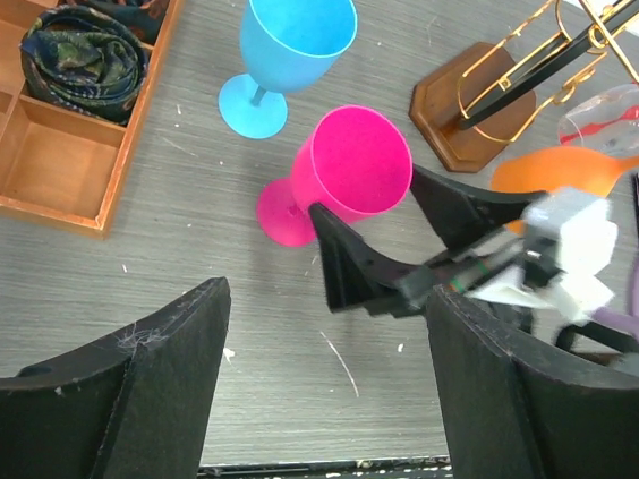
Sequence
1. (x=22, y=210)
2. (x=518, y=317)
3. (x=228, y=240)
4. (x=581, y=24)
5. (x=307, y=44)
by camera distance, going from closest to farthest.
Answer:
(x=518, y=317), (x=22, y=210), (x=307, y=44), (x=228, y=240), (x=581, y=24)

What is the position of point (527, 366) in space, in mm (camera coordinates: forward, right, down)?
(78, 37, 23)

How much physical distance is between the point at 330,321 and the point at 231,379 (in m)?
0.12

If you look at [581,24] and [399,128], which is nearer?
[399,128]

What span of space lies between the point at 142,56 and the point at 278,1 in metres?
0.13

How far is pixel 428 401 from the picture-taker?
0.49 metres

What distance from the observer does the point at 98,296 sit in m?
0.39

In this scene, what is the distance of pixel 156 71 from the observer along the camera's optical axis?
1.356 ft

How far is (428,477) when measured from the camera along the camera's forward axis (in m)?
0.47

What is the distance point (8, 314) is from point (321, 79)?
1.272 feet

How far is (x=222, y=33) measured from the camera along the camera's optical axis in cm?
48.3

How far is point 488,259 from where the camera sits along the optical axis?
0.26 m

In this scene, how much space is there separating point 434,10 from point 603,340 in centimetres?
52.1

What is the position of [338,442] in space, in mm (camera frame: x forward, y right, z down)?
(446, 19, 205)

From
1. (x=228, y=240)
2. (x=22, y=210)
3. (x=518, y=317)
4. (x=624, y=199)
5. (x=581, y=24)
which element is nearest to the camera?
(x=518, y=317)

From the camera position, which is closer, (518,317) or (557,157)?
(518,317)

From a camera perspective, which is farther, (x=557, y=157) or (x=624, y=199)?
(x=624, y=199)

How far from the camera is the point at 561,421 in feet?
0.20

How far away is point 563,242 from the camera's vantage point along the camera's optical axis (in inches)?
7.90

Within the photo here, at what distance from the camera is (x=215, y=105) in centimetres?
46.5

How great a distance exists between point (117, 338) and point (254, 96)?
409mm

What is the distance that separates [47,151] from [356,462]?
0.42 meters

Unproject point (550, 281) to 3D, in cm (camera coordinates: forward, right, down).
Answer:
(21.4, 11.4, 2.1)
